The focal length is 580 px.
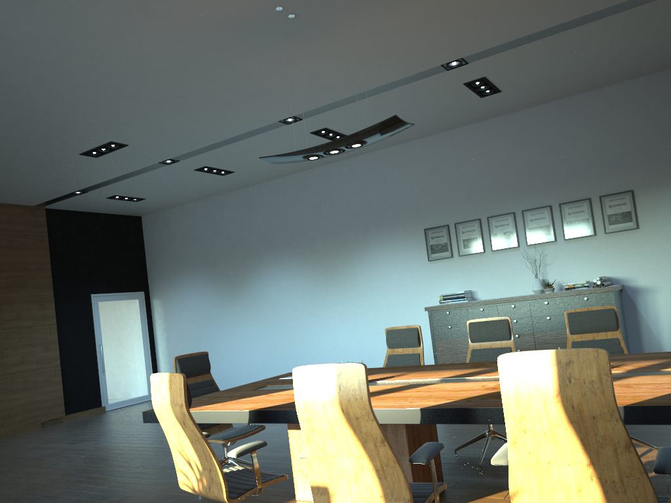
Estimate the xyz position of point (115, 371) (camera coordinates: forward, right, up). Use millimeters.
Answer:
(10928, -4151, -1746)

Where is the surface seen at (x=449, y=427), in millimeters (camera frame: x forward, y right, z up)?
(6013, 1184, -1545)

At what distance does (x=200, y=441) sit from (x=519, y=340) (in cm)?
503

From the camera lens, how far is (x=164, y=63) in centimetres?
516

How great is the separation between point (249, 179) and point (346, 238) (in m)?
2.02

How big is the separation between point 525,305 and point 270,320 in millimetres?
4628

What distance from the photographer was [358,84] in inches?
245

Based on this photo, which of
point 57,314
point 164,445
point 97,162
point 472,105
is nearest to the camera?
point 164,445

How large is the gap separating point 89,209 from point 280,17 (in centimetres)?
739

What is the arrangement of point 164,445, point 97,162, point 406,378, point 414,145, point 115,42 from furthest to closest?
point 414,145, point 97,162, point 164,445, point 115,42, point 406,378

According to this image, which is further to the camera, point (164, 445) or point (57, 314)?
point (57, 314)

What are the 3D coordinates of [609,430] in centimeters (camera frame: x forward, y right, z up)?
(205, 96, -54)

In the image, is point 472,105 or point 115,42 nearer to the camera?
point 115,42

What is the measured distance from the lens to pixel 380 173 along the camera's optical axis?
29.5ft

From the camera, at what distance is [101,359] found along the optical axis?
10701 millimetres

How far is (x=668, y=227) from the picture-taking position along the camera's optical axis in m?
6.95

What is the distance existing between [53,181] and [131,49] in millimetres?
4466

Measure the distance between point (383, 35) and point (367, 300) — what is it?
4.72 metres

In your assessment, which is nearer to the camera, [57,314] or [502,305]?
[502,305]

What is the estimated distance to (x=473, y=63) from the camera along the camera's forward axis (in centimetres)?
602

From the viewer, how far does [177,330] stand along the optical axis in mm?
11422

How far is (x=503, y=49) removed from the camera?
5772 millimetres

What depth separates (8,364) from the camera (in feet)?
30.1
